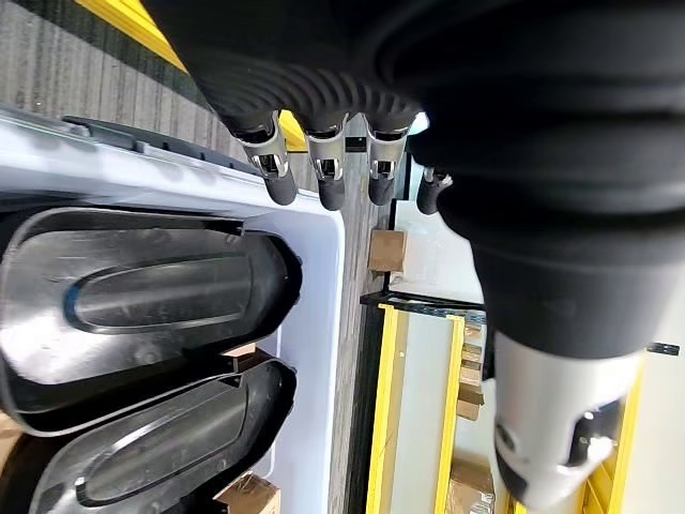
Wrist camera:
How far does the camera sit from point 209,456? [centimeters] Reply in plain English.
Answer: Depth: 37.0 centimeters.
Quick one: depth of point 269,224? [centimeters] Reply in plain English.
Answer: 37.1 centimeters, roughly.
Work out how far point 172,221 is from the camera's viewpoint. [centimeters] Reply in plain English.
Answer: About 27.4 centimeters.
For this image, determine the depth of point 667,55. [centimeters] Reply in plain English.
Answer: About 3.8 centimeters.
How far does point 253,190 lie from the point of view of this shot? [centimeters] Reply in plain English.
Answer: Point 253,190 sits about 27.7 centimeters away.
